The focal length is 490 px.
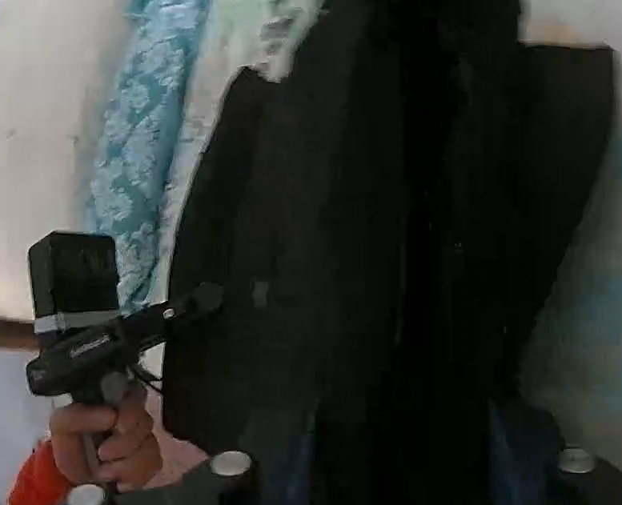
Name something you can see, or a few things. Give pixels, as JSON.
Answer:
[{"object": "pants", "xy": [414, 190]}]

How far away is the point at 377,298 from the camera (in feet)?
0.363

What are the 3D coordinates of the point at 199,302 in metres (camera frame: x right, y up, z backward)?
(-0.074, -0.033, -0.321)

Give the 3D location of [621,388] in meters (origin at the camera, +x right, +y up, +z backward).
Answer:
(0.078, -0.036, -0.105)

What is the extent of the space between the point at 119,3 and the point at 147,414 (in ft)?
3.806

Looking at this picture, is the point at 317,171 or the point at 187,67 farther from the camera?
the point at 187,67

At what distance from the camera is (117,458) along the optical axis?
0.335 m

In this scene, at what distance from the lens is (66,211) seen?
1.085 metres

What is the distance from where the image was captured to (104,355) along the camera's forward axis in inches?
11.45

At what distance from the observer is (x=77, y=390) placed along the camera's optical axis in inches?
12.71

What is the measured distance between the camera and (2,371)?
3.638 feet

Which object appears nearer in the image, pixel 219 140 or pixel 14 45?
pixel 219 140

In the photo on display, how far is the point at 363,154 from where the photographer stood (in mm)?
112

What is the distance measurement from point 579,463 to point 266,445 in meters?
0.061

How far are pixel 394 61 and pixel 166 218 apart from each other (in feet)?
2.684

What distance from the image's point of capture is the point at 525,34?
0.500 feet

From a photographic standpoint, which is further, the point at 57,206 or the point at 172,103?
the point at 57,206

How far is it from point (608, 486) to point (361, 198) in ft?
0.260
